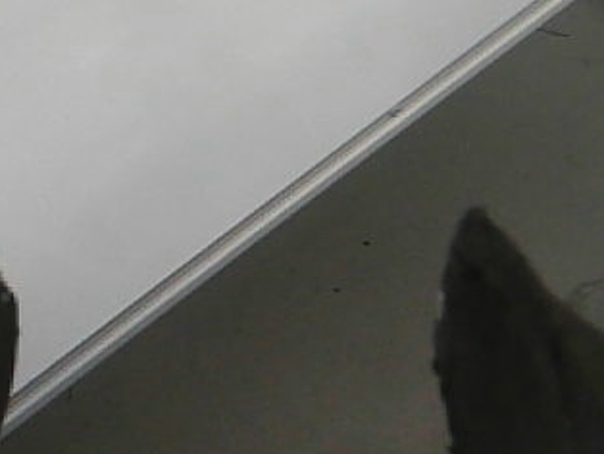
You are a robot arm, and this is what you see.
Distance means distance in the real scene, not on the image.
The Euclidean distance from the point at x=418, y=435 to the point at x=264, y=135 measures 76.7 cm.
Looking at the point at x=418, y=435 and the point at x=295, y=41, what sits nearer the lens is the point at x=295, y=41.
The actual distance between the point at x=295, y=41 and the point at x=599, y=424 is close to 36.0 cm.
Measured from the camera, the closer of the point at x=231, y=397 and the point at x=595, y=364 is the point at x=595, y=364.
The point at x=599, y=424 is at a depth of 8.4 cm.
